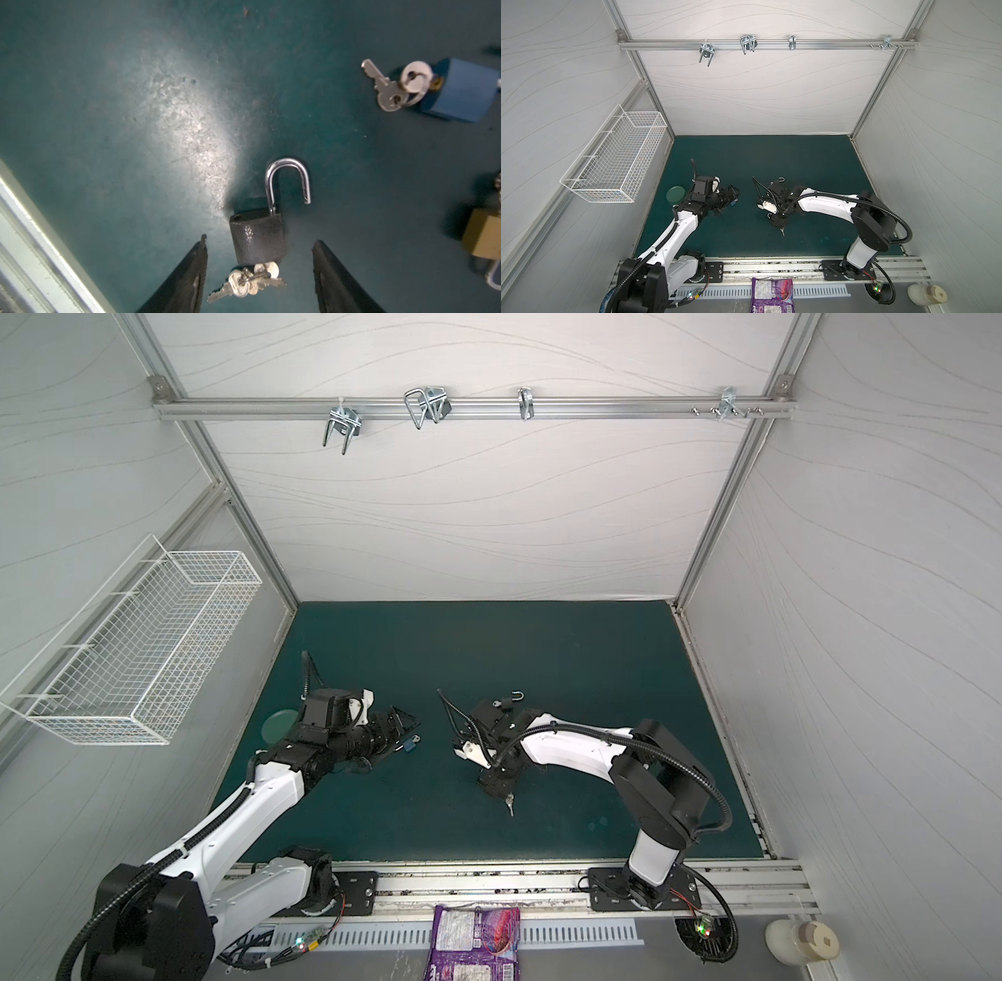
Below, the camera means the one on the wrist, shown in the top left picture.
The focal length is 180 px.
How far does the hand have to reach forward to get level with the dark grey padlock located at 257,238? About 12 mm.
